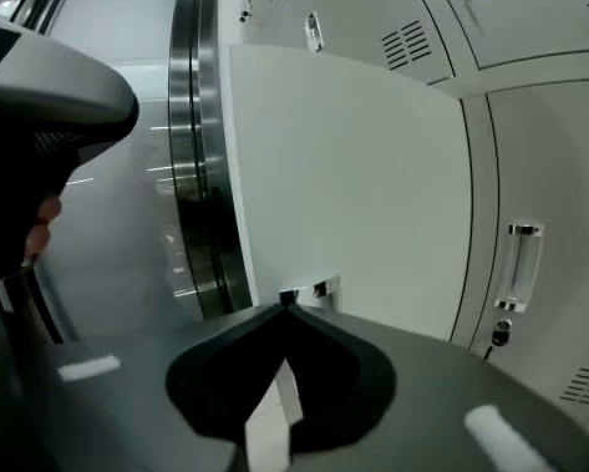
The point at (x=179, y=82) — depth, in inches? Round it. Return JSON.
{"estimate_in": 22}
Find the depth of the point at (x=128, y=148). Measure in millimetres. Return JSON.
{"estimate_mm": 528}
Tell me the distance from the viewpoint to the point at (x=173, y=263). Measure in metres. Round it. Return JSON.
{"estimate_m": 0.69}
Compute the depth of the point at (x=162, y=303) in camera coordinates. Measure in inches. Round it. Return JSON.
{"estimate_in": 27}
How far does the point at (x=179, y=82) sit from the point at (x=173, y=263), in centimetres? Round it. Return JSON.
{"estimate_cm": 77}
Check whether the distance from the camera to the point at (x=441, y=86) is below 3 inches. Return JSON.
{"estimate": false}
